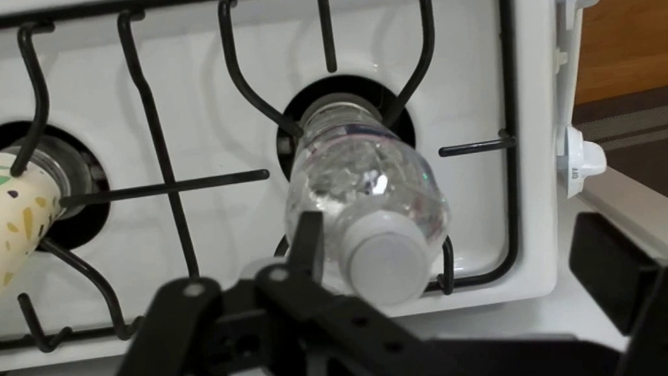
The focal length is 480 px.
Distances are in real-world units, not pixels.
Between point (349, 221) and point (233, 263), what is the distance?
0.770 ft

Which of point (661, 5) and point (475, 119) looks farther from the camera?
point (661, 5)

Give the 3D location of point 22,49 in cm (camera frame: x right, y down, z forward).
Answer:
(-17.5, -7.8, 27.6)

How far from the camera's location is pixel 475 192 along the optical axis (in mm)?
344

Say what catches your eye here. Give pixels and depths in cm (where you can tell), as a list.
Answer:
- burner [346, 82]: 33.2 cm
- water bottle [366, 164]
- grate [217, 181]: 31.3 cm

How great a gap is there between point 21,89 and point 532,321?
429 millimetres

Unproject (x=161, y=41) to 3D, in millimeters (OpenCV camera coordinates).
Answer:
(-114, -97, 321)

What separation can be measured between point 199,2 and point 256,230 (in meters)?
0.164

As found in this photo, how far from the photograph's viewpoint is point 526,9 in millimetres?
295

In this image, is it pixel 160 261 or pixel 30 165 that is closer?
pixel 30 165

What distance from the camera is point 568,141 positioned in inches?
14.22

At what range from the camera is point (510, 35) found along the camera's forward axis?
0.301 metres

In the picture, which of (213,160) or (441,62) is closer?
(441,62)

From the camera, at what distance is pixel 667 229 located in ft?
1.585

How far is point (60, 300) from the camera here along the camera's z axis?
377mm

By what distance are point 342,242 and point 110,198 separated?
21.6 centimetres

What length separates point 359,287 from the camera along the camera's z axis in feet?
0.513

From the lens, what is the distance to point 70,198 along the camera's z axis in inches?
12.59
